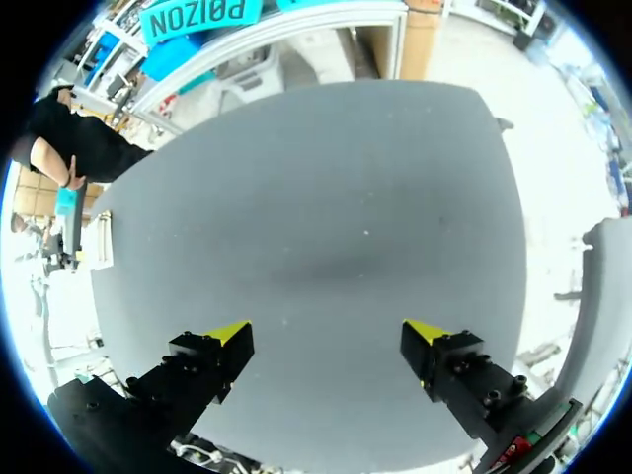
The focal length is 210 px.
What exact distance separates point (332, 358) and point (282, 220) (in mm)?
182

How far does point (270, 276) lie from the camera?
250 millimetres

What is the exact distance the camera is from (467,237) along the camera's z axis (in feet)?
0.69

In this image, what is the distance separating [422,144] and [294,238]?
0.20 metres

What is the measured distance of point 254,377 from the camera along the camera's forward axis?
252 millimetres

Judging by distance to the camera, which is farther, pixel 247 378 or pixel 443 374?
pixel 247 378

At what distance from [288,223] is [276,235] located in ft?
0.07

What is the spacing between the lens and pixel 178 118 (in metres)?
1.17

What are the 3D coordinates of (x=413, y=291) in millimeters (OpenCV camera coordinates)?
(98, 53, 220)

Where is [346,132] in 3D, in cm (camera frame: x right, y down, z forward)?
(2.5, -14.3, 23.9)

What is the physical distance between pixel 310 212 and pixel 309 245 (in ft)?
0.13

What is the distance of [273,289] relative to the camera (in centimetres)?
24.9

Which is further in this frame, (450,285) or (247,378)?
(247,378)

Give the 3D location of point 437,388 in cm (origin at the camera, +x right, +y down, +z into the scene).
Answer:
(4.5, 5.7, 6.0)

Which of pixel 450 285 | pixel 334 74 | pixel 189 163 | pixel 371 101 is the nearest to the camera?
pixel 450 285

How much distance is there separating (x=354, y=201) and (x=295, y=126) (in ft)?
0.44

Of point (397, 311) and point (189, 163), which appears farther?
point (189, 163)

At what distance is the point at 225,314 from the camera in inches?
10.27

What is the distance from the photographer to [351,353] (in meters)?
0.23

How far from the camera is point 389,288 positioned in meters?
0.23

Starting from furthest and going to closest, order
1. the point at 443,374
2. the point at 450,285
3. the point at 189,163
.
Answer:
the point at 189,163 > the point at 450,285 > the point at 443,374

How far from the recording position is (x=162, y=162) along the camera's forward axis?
302mm

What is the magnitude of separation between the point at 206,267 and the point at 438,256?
0.31 metres
